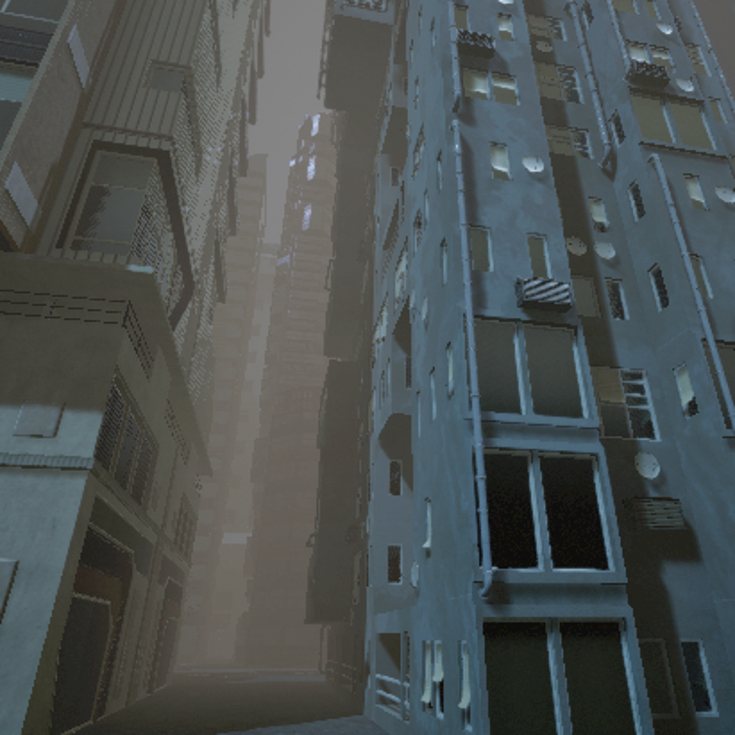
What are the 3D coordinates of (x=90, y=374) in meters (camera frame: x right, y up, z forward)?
(-7.59, -0.12, 16.39)

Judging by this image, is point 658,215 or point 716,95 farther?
point 716,95

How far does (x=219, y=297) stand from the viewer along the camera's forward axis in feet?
134

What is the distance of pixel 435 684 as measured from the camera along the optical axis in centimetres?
1238

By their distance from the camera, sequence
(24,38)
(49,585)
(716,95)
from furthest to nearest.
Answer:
(716,95) → (24,38) → (49,585)

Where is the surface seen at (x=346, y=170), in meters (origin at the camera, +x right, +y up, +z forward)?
(-1.26, 12.50, 35.36)

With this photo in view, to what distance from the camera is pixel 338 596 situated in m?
25.5

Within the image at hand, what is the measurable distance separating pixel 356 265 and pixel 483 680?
25.5 meters

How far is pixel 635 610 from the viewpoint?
1213cm

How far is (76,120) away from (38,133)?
290 cm

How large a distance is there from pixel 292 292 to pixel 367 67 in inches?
1801

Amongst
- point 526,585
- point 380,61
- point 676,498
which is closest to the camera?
point 526,585

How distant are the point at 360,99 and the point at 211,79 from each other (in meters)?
9.38

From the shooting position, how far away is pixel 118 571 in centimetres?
1993

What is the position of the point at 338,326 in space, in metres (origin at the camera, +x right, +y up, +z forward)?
(-1.53, 2.48, 32.89)

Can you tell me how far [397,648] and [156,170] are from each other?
18.4 metres

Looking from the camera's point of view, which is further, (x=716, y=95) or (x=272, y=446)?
(x=272, y=446)

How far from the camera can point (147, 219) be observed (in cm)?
2066

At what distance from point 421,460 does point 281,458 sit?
48.3 m

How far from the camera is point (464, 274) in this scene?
12730 millimetres

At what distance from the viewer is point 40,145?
17.2m

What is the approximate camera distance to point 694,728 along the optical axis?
11.4 metres

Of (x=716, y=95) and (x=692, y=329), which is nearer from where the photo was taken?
(x=692, y=329)
